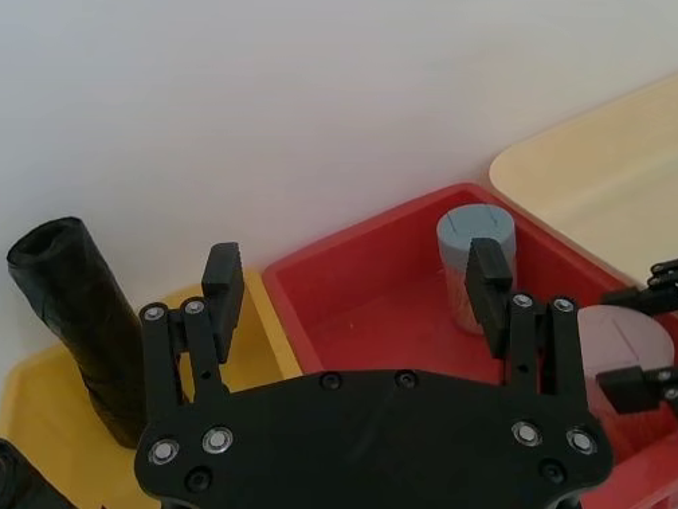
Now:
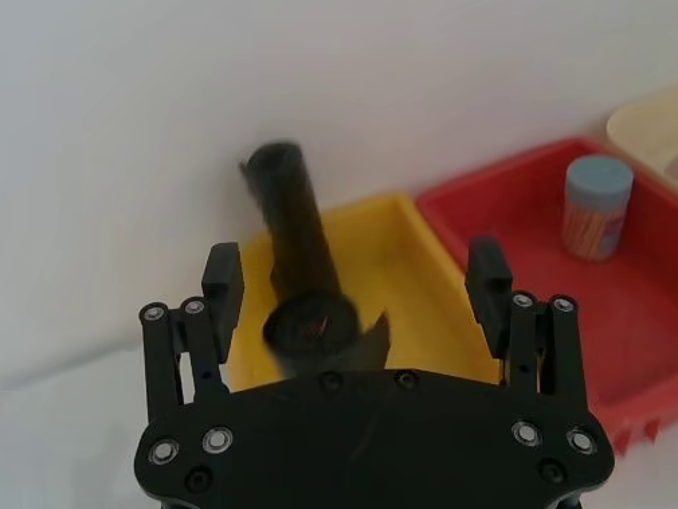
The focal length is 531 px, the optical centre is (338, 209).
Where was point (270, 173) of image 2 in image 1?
[33, 259]
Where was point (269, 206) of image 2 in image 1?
[44, 298]
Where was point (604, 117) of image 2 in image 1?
[486, 162]
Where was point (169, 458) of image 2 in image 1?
on the gripper
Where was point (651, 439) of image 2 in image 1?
out of view
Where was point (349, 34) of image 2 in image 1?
[133, 77]
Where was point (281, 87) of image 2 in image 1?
[52, 148]
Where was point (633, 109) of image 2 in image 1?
[519, 147]
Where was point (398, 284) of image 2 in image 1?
[248, 381]
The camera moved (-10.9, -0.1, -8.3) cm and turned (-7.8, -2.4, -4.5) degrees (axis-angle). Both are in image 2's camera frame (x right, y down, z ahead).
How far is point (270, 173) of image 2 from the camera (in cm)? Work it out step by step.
Same point in image 1: (33, 259)
Lens distortion: small
Corrected for the turn = (33, 259) rotated by (7.8, 2.4, 4.5) degrees = (62, 164)
Shift in x = 62 − 270 = -208 px
Pixels from centre = 62 − 338 = -276 px
Depth = (focal length × move right − pixels from centre × move ahead) ÷ shift = (531 × (-10.9) − (-276) × (-8.3)) ÷ (-208) = (-5787.9 − 2290.8) ÷ (-208) = -8078.7 ÷ (-208) = 38.8 cm
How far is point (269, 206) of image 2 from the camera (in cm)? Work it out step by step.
Same point in image 1: (44, 298)
Lens distortion: small
Corrected for the turn = (44, 298) rotated by (7.8, 2.4, 4.5) degrees = (72, 202)
Shift in x = 72 − 269 = -197 px
Pixels from centre = 72 − 338 = -266 px
Depth = (focal length × move right − pixels from centre × move ahead) ÷ shift = (531 × (-10.9) − (-266) × (-8.3)) ÷ (-197) = (-5787.9 − 2207.8) ÷ (-197) = -7995.7 ÷ (-197) = 40.6 cm
